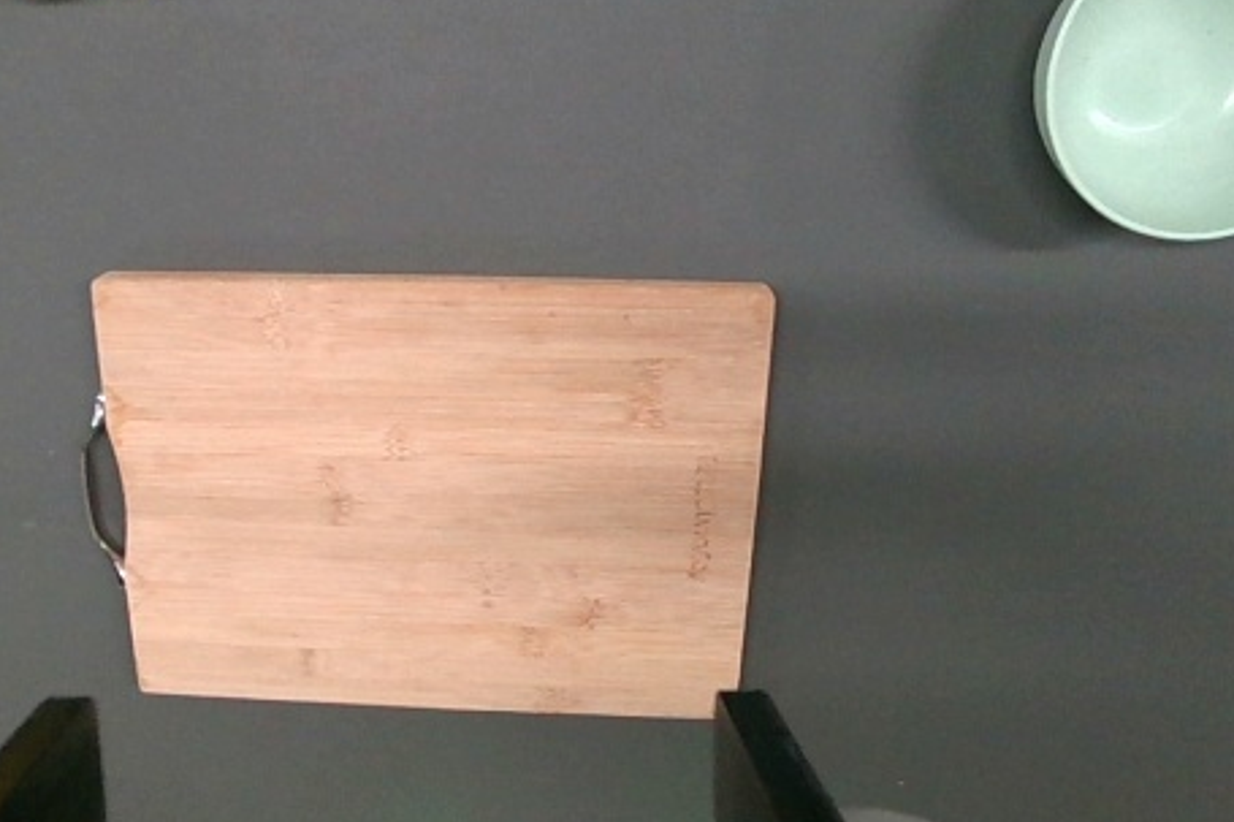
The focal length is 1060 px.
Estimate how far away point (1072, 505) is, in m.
0.524
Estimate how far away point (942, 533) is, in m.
0.532
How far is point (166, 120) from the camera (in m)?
0.496
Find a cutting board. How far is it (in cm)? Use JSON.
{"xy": [419, 489], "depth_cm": 53.5}
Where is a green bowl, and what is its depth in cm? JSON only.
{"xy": [1189, 52], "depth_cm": 45.0}
